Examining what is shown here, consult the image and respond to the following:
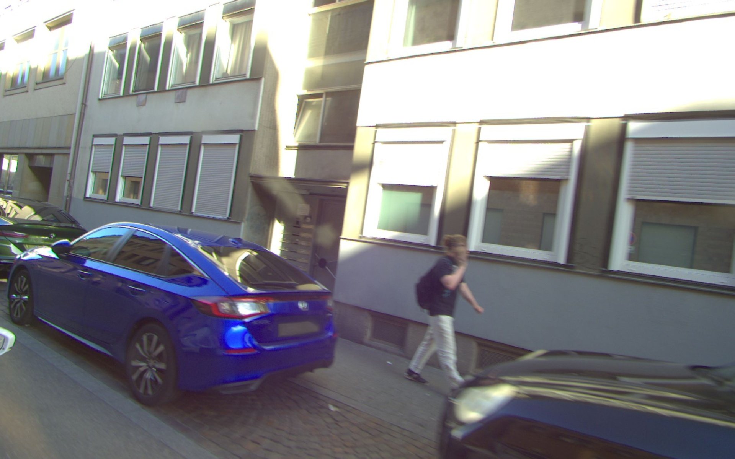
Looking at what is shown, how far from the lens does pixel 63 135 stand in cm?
1148

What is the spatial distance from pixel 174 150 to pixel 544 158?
7649 millimetres

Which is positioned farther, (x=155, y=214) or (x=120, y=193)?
(x=120, y=193)

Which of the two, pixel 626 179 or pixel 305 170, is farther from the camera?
pixel 305 170

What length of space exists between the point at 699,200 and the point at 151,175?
9959 millimetres

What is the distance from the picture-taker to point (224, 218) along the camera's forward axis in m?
7.45

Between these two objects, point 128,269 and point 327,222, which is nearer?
point 128,269

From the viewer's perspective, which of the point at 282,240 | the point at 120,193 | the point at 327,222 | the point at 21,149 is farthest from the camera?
the point at 21,149

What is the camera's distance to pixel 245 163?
23.8ft

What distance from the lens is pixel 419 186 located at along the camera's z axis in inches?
216

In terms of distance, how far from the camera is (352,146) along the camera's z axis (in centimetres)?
699

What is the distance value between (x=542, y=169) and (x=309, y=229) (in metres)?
4.37

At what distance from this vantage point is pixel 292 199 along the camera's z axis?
7.67 metres

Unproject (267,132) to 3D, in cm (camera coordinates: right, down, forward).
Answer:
(-199, -204, 742)

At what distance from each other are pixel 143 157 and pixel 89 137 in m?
2.87

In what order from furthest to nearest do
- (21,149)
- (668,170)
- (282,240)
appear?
(21,149)
(282,240)
(668,170)

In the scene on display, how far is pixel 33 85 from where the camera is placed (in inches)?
513

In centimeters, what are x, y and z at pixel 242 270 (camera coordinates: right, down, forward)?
(-118, 27, 351)

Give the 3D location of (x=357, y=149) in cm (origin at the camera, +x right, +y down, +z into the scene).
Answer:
(-19, -137, 598)

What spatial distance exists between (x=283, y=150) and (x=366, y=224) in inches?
121

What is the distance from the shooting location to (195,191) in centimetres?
790

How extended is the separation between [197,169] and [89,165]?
16.1ft

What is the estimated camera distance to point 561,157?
4.54 m
